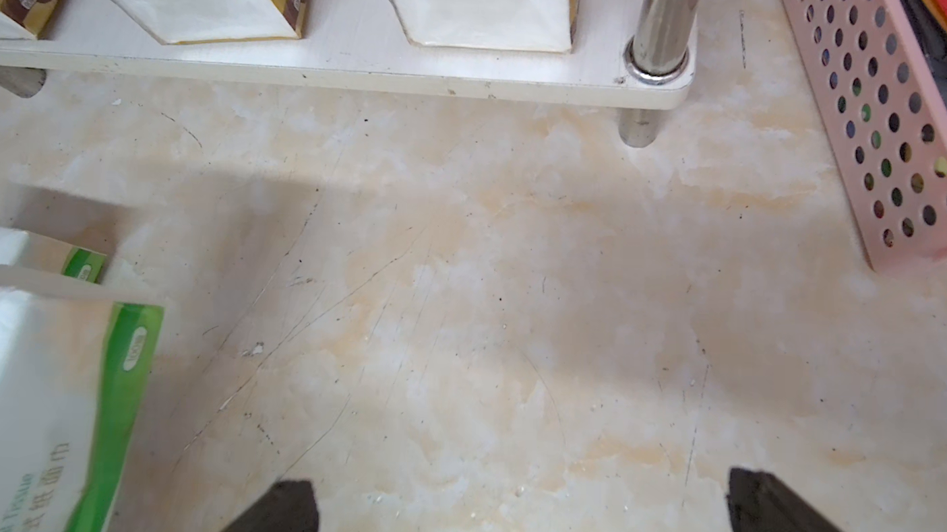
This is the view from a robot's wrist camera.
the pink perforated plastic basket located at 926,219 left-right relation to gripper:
Right
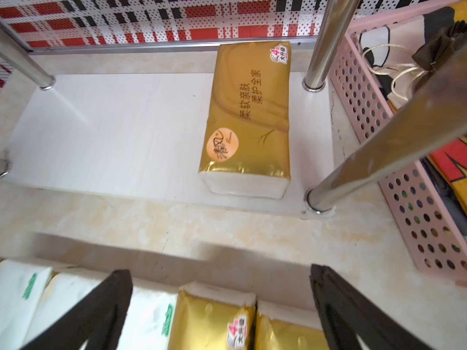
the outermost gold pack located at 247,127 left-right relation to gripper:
Right
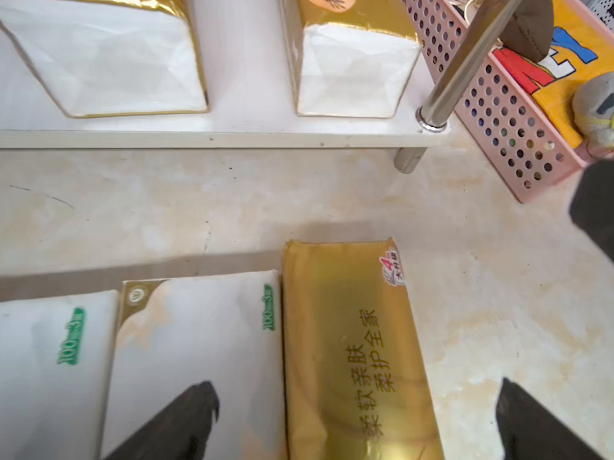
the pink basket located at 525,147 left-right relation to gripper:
Right
